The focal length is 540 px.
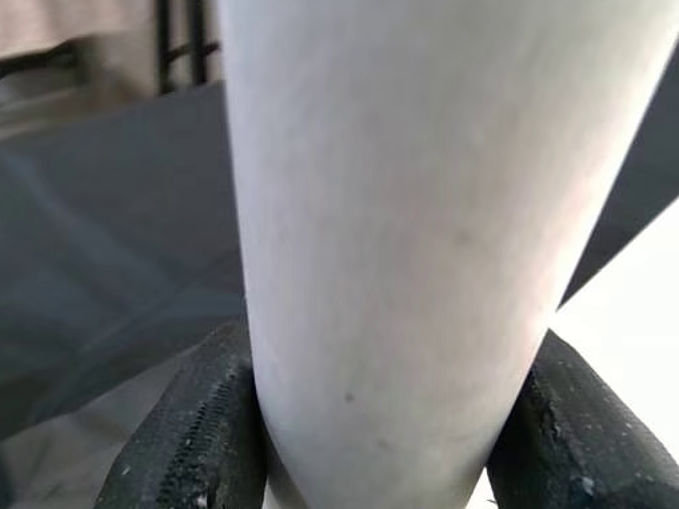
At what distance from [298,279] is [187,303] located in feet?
0.591

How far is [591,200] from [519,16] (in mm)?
20

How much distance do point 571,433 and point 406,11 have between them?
0.160 feet

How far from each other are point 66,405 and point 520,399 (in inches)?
6.68

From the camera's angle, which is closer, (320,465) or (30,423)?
(320,465)

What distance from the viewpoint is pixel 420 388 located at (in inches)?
2.19

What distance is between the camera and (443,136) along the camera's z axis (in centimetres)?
4.7

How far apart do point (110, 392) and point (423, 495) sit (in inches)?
6.08

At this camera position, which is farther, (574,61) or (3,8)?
(3,8)

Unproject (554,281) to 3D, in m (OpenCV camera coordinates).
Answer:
(0.022, 0.003, 0.055)

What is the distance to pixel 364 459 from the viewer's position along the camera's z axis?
0.062 m

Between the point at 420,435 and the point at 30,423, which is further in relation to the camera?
the point at 30,423

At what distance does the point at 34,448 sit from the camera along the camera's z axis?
17.2 centimetres

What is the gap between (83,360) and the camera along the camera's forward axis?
19.8cm

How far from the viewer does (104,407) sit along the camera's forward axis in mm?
185

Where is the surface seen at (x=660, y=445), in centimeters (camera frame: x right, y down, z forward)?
(3.7, 2.2, 6.1)

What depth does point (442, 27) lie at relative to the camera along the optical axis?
0.043 metres

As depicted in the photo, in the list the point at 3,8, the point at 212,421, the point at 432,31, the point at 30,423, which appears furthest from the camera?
the point at 3,8

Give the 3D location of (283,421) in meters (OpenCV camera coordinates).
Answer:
(-0.007, 0.021, 0.065)

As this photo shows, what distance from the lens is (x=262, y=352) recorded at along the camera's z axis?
0.204 feet

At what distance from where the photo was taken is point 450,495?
71mm

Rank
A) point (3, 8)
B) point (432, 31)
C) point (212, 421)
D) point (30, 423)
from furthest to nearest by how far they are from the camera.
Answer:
point (3, 8) → point (30, 423) → point (212, 421) → point (432, 31)

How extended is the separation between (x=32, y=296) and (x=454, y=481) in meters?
0.206
